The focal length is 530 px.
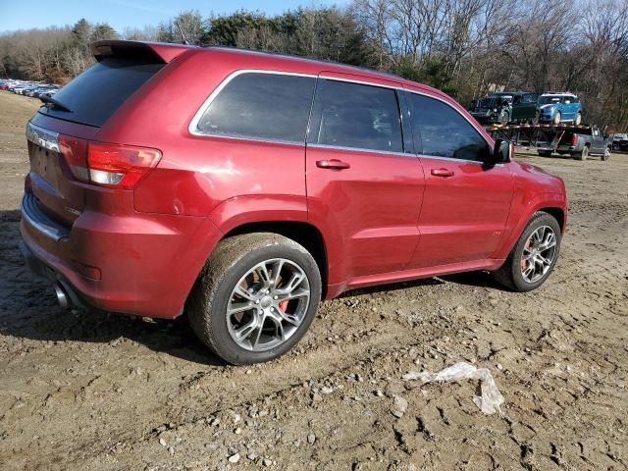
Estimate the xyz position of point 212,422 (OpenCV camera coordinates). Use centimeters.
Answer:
(-52, 95, 268)

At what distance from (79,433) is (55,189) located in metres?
1.34

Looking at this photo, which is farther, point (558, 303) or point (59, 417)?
point (558, 303)

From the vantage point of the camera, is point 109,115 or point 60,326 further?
point 60,326

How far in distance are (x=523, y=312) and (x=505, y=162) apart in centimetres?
130

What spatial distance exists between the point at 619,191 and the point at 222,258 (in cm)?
1354

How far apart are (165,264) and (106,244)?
12.4 inches

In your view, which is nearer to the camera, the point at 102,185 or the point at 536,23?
the point at 102,185

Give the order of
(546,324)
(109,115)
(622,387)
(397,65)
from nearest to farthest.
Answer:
(109,115) < (622,387) < (546,324) < (397,65)

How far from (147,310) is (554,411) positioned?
7.87 ft

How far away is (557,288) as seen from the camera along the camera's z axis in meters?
5.23

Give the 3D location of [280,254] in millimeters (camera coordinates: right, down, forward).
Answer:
(-202, 114, 3135)

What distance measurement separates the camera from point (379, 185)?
11.7 ft

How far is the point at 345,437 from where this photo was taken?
105 inches

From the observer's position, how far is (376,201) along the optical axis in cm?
358

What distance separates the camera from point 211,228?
2.89m

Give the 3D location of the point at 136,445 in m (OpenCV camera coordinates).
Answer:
(-0.83, 0.99, 2.47)

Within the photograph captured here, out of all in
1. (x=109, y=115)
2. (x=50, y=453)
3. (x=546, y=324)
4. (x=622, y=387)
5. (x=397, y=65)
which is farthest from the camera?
(x=397, y=65)

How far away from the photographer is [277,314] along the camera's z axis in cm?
327

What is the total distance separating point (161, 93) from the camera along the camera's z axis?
9.29 feet

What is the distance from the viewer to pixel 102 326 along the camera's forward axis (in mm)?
3596

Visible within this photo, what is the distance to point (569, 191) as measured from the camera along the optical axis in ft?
41.9

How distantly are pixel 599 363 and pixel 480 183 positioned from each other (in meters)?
1.58
